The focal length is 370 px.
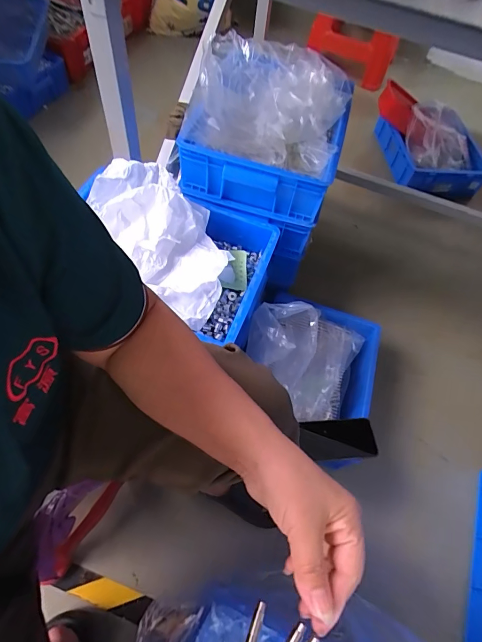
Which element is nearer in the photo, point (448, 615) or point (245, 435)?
point (245, 435)

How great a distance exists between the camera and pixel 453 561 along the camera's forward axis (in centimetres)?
75.4

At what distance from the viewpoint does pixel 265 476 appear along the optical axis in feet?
0.927

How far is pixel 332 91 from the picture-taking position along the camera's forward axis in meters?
0.800

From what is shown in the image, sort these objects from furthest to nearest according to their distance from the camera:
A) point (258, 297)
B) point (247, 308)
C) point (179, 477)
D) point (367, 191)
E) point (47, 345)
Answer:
point (367, 191), point (258, 297), point (247, 308), point (179, 477), point (47, 345)

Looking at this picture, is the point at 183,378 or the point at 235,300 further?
the point at 235,300

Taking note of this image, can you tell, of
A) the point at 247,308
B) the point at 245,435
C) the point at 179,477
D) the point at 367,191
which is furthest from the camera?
the point at 367,191

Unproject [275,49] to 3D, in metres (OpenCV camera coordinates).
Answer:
(0.079, -0.611, 0.823)

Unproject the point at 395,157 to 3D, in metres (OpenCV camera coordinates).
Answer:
(0.602, -0.638, 1.428)

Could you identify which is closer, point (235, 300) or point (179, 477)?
point (179, 477)

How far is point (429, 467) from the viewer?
0.852 meters

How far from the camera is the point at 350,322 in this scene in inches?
34.57

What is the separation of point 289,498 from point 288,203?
58.7cm

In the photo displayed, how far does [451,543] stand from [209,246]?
79.4 centimetres

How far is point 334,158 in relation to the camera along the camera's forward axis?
0.719 m

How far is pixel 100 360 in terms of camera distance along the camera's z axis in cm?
38.3

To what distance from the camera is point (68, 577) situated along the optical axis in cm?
66.3

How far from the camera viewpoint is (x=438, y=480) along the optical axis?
2.740 ft

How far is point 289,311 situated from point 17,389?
19.75 inches

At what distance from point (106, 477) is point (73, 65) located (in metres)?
1.401

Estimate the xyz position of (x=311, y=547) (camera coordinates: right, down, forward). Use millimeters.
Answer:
(50, 161, 260)

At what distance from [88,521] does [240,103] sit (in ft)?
2.854

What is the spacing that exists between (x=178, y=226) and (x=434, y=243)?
0.904 metres
